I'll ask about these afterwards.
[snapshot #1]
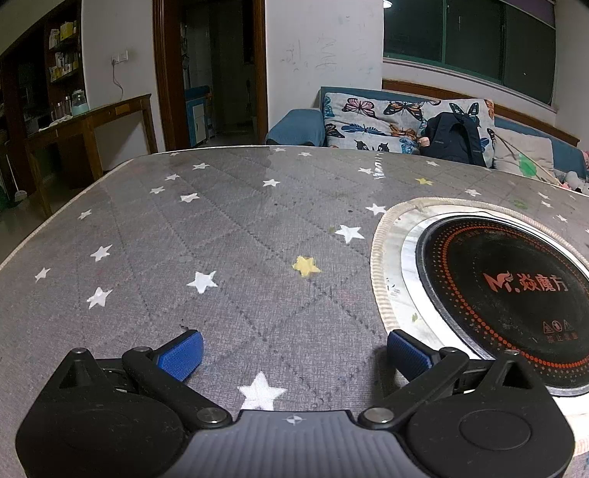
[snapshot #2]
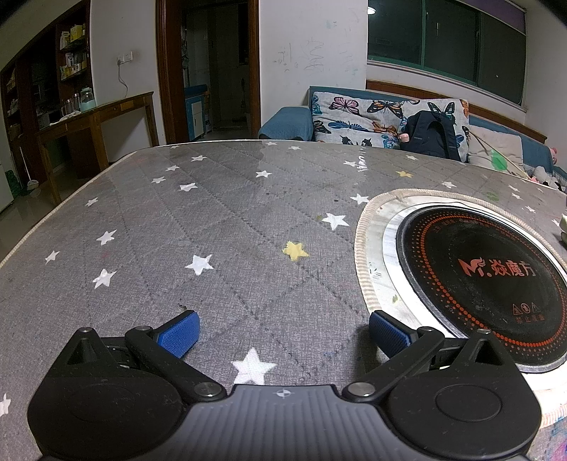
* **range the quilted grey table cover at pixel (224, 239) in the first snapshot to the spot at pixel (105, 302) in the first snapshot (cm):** 11.1
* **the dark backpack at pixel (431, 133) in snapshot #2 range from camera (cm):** 117.1
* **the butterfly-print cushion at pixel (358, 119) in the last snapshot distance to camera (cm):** 142.3
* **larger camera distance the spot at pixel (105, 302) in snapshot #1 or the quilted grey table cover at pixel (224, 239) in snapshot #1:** quilted grey table cover at pixel (224, 239) in snapshot #1
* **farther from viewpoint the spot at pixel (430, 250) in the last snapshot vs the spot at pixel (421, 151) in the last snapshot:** spot at pixel (421, 151) in the last snapshot
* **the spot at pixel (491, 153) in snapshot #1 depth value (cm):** 141.8
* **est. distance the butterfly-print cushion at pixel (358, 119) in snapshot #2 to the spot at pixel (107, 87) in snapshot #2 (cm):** 216.7
